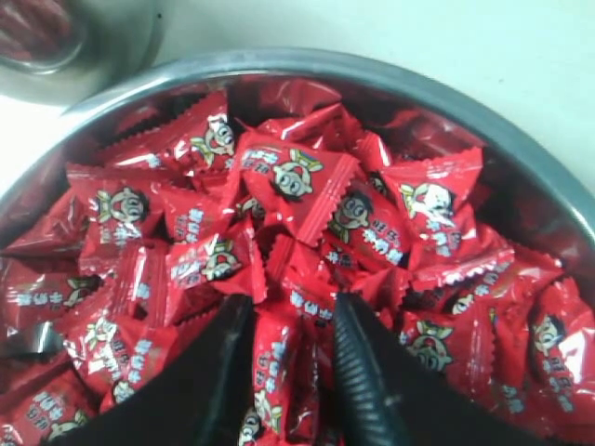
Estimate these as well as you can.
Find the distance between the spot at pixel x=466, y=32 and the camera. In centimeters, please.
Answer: 17.0 cm
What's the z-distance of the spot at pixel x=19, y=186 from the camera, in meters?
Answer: 0.155 m
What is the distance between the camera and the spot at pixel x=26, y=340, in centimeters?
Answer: 17.3 cm
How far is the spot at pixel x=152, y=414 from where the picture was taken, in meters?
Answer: 0.065 m
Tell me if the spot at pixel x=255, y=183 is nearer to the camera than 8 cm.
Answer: no
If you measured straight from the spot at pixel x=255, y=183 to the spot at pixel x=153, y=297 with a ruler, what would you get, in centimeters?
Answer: 5.2 cm
